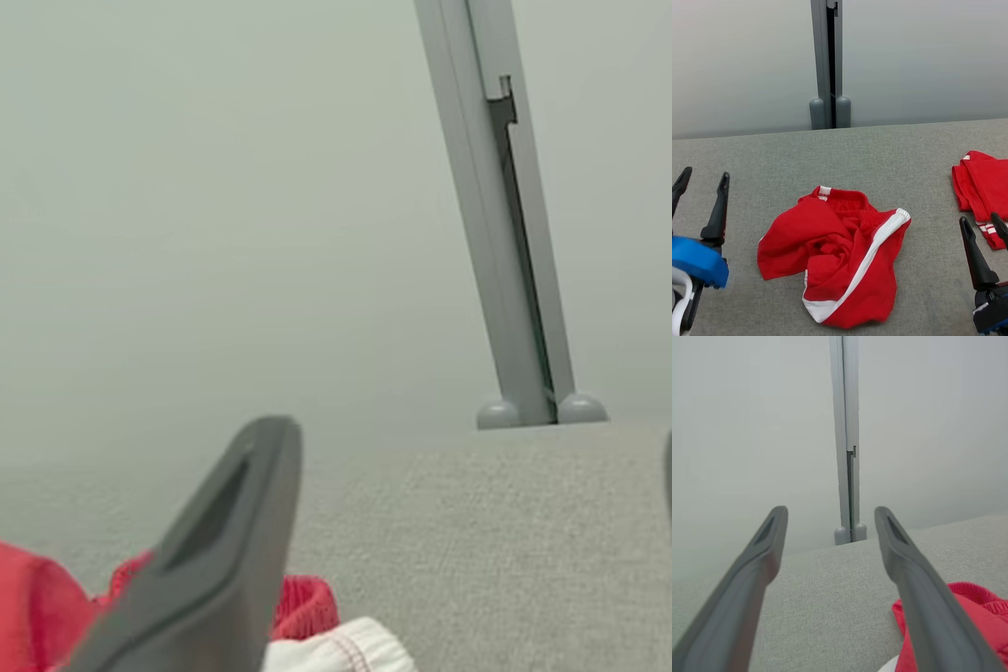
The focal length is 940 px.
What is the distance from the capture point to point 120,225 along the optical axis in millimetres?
846

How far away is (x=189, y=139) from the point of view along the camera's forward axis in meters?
0.787

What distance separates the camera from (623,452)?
0.421m

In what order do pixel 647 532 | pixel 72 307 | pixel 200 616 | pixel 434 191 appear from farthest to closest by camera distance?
1. pixel 72 307
2. pixel 434 191
3. pixel 647 532
4. pixel 200 616

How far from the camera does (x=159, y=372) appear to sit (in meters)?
0.898

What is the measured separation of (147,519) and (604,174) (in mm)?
406

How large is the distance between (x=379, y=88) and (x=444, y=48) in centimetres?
5.8

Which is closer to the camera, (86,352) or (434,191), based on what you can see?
(434,191)

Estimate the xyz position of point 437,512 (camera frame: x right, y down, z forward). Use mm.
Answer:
(43, 77, 399)

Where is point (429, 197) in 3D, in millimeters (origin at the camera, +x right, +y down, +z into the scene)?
(73, -108, 730)

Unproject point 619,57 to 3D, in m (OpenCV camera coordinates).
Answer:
(0.196, -0.194, 0.634)

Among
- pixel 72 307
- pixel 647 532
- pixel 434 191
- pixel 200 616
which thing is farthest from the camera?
pixel 72 307

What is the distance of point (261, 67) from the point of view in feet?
2.425

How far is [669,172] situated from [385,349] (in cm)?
27.9

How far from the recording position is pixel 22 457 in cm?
101.3

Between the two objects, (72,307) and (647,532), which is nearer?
(647,532)

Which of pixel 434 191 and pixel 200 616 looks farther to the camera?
pixel 434 191

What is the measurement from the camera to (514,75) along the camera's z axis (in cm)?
67.1

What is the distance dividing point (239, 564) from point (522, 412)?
713 millimetres

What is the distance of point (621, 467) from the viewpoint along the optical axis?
0.402 meters

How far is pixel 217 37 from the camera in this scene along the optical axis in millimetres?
742

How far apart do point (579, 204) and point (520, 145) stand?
0.062 metres

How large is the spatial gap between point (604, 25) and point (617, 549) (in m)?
0.423
